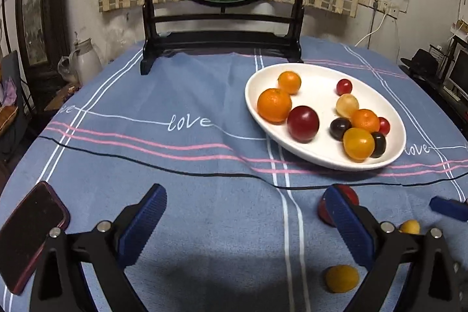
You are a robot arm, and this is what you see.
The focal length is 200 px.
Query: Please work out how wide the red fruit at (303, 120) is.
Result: I'd say 1.5 in.
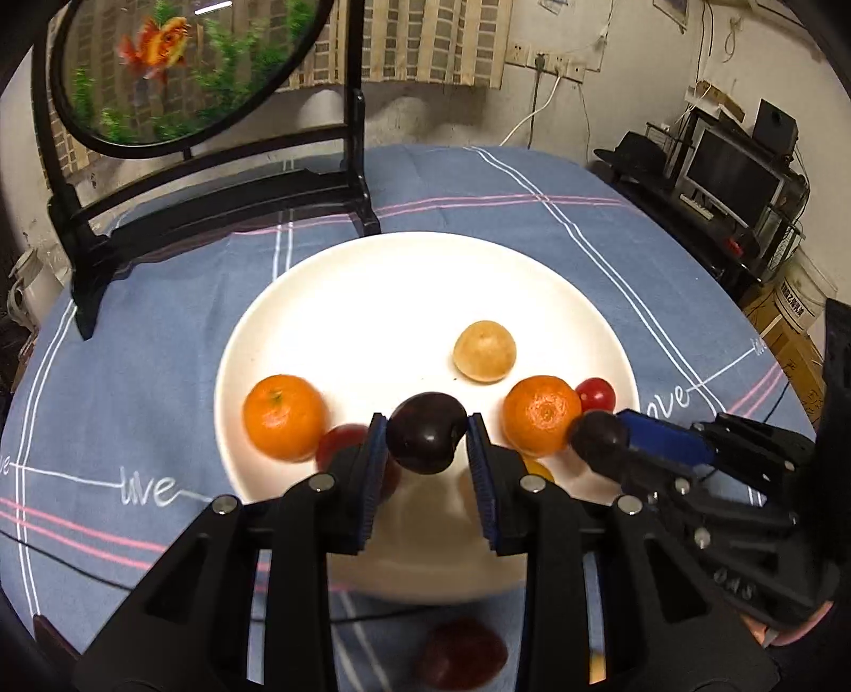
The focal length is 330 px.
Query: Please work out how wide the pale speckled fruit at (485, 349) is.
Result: I'd say 1.4 in.
